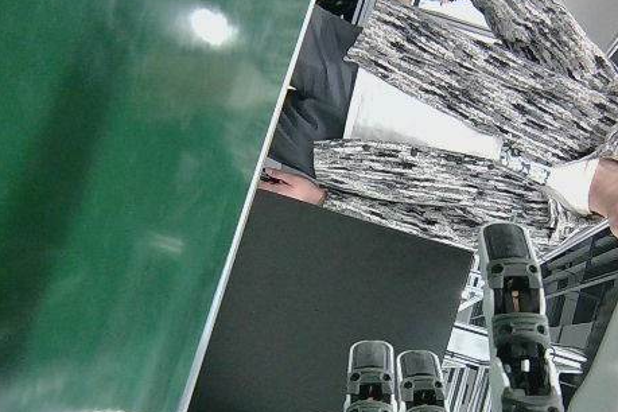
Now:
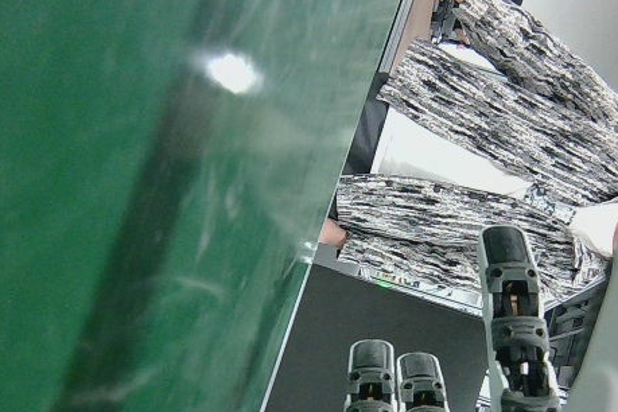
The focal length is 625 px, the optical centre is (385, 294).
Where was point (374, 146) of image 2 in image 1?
[346, 106]
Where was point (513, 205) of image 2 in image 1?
[490, 167]
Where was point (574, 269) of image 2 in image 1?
[550, 228]
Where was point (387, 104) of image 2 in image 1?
[355, 65]
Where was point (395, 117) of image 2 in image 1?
[365, 78]
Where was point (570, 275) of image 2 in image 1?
[546, 233]
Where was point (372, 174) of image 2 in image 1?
[348, 138]
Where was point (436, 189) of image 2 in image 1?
[413, 152]
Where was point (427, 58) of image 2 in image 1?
[394, 18]
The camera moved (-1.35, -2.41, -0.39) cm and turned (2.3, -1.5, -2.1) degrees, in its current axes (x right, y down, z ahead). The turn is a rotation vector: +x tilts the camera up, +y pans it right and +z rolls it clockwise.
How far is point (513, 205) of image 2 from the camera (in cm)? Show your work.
Match in image 1: (490, 167)
Lens distortion: small
Corrected for the turn = (490, 167) rotated by (-2.3, 1.5, 2.1) degrees = (510, 197)
Parallax in y = 197 − 205 = -8 px, too small to triangulate
Depth by eye ≈ 142.1 cm
